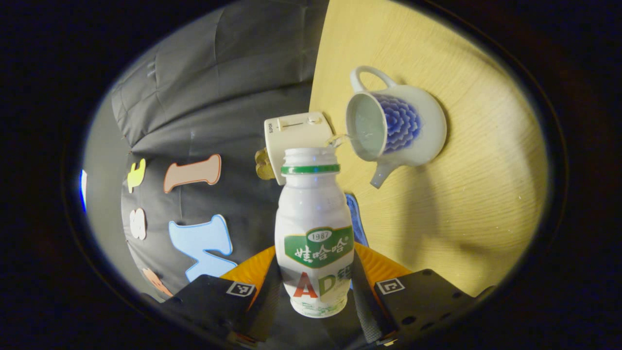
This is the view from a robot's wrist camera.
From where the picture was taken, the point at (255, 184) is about 0.567 m away.
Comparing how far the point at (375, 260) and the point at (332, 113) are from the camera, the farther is the point at (332, 113).
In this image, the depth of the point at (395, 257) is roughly 0.239 m.
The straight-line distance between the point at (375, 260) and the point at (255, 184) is 0.547 m.
